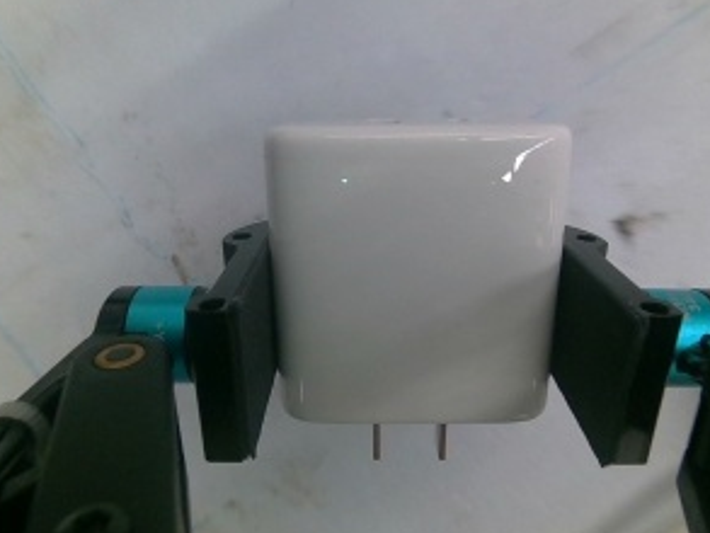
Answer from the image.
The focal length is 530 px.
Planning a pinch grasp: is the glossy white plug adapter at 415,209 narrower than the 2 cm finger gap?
No.

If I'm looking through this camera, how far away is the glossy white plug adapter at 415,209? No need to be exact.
Looks like 3 in.

